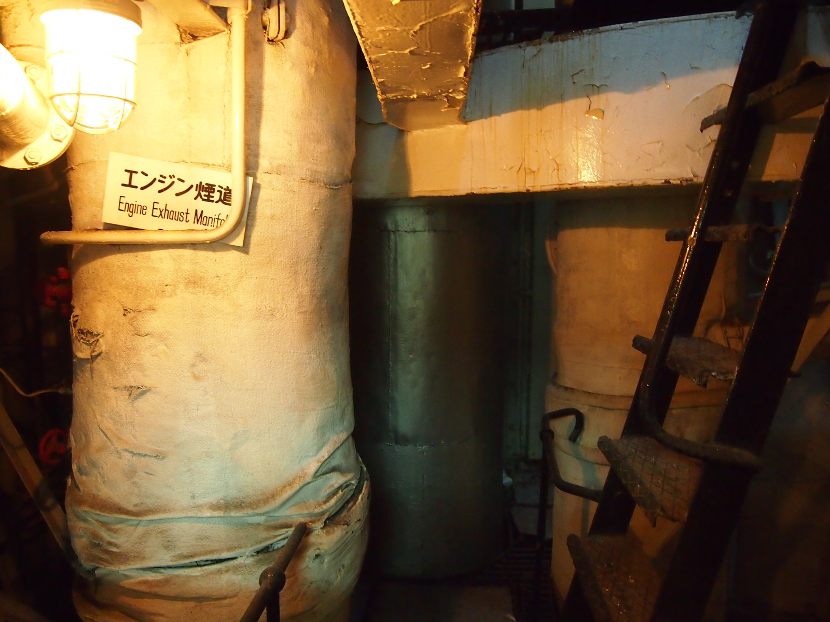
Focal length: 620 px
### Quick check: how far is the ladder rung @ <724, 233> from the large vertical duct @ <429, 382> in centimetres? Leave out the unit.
152

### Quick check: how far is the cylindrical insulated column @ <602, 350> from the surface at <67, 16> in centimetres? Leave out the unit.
201

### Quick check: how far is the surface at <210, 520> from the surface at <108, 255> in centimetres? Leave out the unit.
77

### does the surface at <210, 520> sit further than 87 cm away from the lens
Yes

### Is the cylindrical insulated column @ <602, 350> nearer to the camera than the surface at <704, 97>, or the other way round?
surface at <704, 97>

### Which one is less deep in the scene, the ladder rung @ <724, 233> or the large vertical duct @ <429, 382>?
ladder rung

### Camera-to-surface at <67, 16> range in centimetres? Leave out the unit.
136

